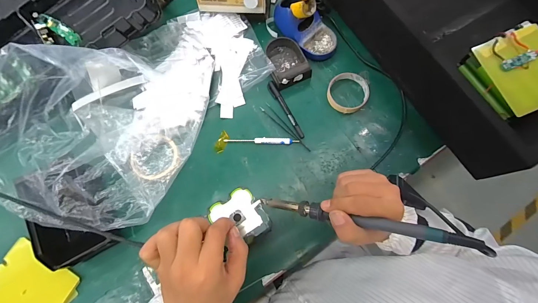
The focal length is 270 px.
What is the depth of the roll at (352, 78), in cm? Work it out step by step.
Edges: (326, 93), (370, 93)
Actual size across the line of sight ≈ 9.0 cm
Size in the image = 370 - 326 = 44 px
Distance from the camera = focal length × actual size / size in the image = 270 × 9.0 / 44 = 55.2 cm
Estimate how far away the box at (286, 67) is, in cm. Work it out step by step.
Edges: (276, 38), (296, 83)
Actual size across the line of sight ≈ 10.5 cm
Size in the image = √((296 - 276)² + (83 - 38)²) = 49 px
Distance from the camera = focal length × actual size / size in the image = 270 × 10.5 / 49 = 57.9 cm
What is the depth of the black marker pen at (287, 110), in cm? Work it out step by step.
Edges: (269, 82), (301, 138)
Actual size across the line of sight ≈ 13.3 cm
Size in the image = √((301 - 269)² + (138 - 82)²) = 64 px
Distance from the camera = focal length × actual size / size in the image = 270 × 13.3 / 64 = 56.1 cm
